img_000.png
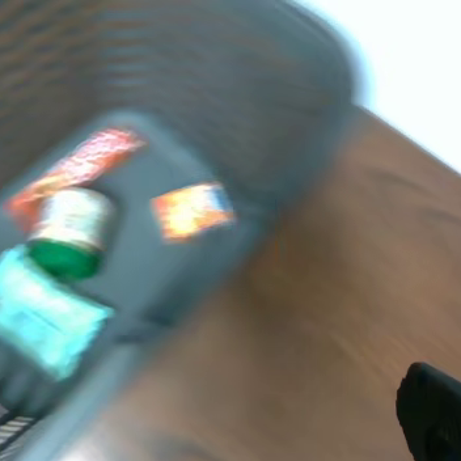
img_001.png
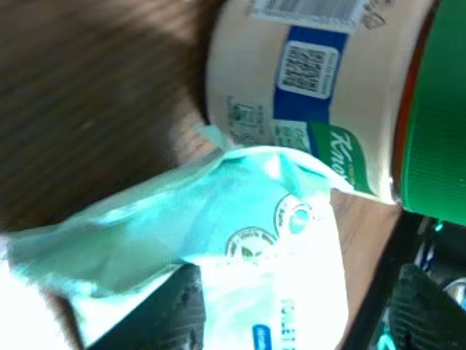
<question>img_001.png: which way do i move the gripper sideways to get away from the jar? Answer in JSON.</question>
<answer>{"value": "left"}</answer>
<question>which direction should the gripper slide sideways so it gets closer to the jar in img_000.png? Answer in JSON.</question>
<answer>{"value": "left"}</answer>
